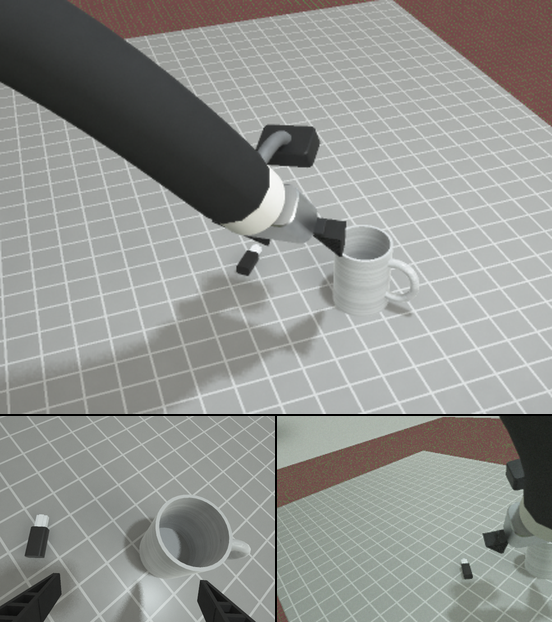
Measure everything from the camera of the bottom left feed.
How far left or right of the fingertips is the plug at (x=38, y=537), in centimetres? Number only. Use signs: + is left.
10.4

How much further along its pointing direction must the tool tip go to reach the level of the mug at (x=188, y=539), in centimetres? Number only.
11.4

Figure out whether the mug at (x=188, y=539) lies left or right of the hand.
right

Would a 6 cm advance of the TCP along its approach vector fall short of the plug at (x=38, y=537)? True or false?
True

